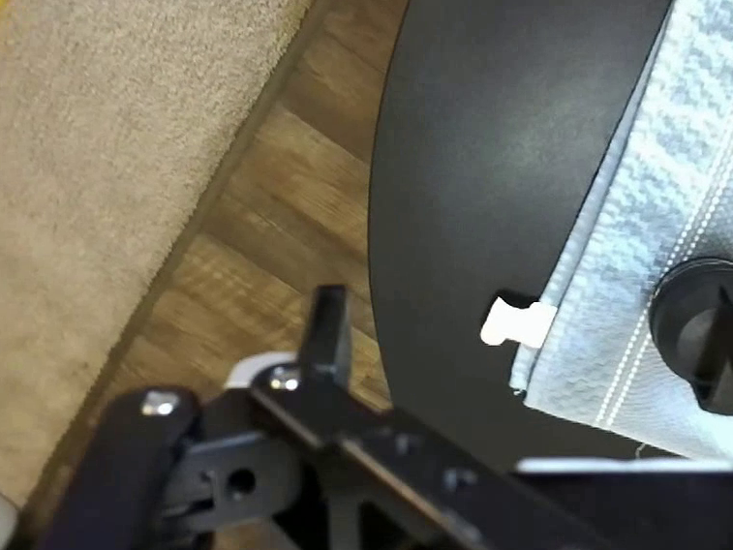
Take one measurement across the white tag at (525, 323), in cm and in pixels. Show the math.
Actual size ~ 4.5 cm
Edge pixels: (485, 320), (550, 326)
Size in the image = sqrt((550 - 485)**2 + (326 - 320)**2) = 65 px
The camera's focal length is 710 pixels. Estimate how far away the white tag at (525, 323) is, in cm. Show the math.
Depth = focal length * actual size / size in the image = 710 * 4.5 / 65 = 49.2 cm
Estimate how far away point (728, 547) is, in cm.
8.3
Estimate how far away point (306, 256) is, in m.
1.317
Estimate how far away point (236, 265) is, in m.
1.348
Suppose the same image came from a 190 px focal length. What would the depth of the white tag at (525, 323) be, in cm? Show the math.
Depth = focal length * actual size / size in the image = 190 * 4.5 / 65 = 13.2 cm
